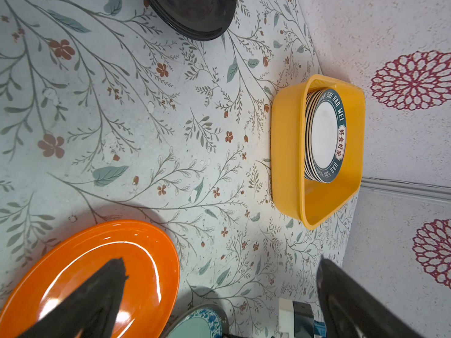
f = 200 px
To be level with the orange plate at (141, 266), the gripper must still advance 86 mm.
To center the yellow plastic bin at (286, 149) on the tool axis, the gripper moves 115 mm right and 59 mm down.
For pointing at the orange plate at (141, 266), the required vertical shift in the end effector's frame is down.
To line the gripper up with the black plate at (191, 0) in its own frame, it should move 29 mm left and 131 mm up.
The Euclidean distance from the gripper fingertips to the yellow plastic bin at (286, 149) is 276 mm.
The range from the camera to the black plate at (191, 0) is 242 mm.
